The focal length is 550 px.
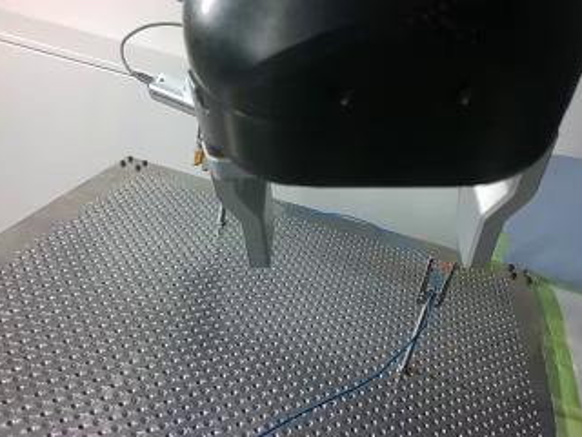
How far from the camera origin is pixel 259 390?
63.3 centimetres

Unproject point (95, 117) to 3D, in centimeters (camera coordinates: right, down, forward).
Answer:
(-55.6, -28.7, 163.1)

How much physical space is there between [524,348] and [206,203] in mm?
594

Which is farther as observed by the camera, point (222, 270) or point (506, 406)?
point (222, 270)

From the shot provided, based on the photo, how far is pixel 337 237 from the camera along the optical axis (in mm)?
1005

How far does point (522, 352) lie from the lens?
2.612 feet

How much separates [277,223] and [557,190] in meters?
0.728

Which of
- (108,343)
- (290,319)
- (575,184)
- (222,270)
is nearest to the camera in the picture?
(108,343)

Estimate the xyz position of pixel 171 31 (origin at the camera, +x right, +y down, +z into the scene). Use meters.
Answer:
(-0.363, -0.570, 1.743)

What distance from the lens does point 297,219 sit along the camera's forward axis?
1037 mm

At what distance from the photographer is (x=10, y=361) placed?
605mm

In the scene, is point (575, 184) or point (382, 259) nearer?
point (382, 259)

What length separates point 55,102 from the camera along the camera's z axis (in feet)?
5.389

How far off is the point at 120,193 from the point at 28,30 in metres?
0.997

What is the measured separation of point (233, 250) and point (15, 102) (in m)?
1.119

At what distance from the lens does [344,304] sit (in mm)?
818

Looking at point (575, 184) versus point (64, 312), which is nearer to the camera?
point (64, 312)

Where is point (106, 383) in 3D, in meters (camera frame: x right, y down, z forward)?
(-0.197, 0.176, 0.601)

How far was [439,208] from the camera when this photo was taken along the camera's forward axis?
1500 millimetres

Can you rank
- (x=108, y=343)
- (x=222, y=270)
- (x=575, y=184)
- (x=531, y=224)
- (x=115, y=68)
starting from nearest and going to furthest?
(x=108, y=343) → (x=222, y=270) → (x=531, y=224) → (x=575, y=184) → (x=115, y=68)

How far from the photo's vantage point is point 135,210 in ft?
3.116

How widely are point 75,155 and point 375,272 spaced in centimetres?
113.7

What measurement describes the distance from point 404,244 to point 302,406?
0.486 meters
